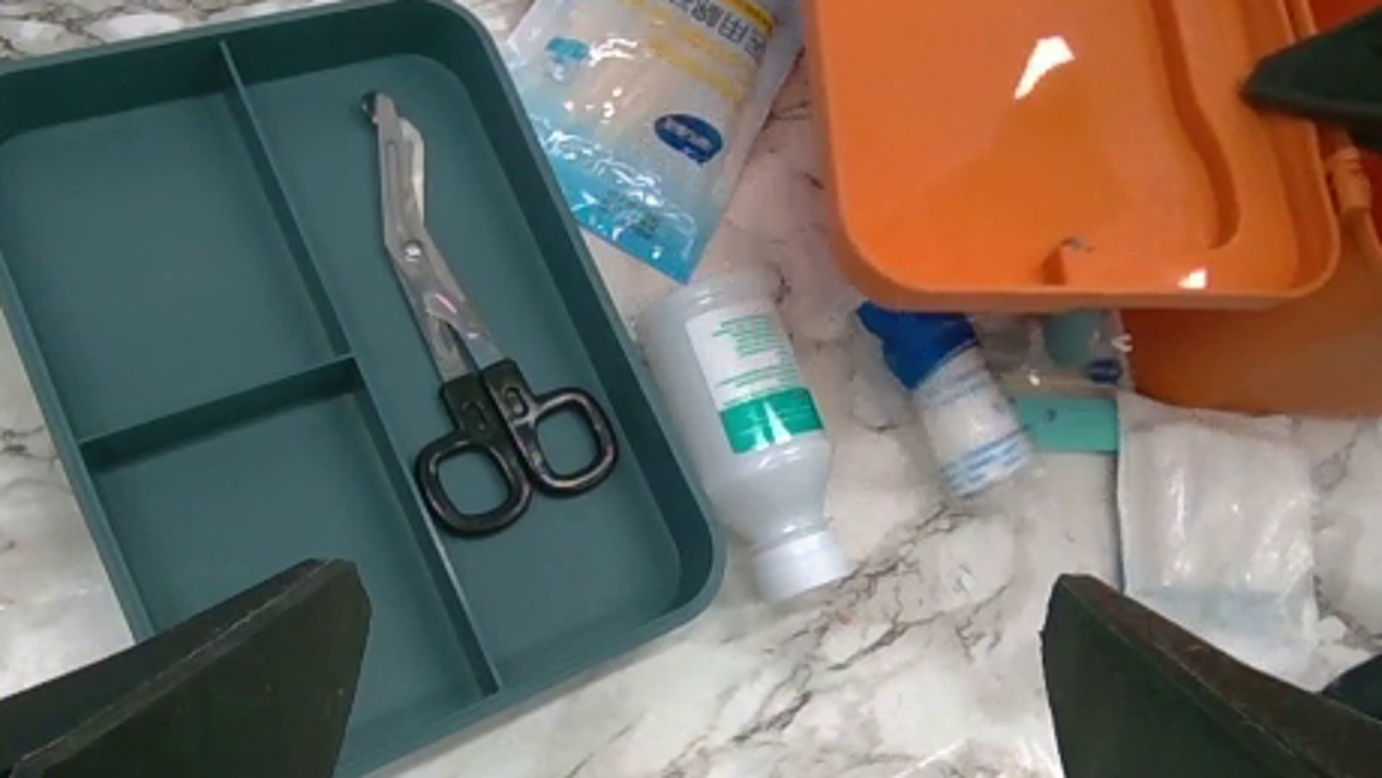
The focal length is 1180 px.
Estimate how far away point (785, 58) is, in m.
0.437
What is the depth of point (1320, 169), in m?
0.360
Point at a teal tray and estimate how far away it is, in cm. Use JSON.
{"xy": [220, 322], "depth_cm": 34.3}
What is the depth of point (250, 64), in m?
0.360
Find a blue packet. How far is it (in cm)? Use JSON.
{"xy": [662, 37], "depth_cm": 41.2}
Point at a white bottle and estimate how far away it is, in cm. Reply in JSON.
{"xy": [758, 428], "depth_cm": 34.9}
